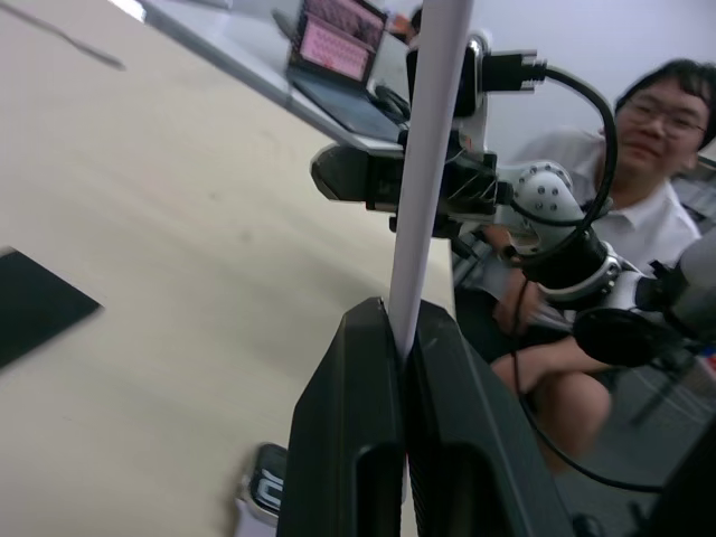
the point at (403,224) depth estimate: 2.7 in
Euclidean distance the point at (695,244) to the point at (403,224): 13.6 in
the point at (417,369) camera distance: 2.6 in
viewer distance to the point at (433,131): 2.5 in
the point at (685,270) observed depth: 11.8 in
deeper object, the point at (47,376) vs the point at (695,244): The point at (695,244)
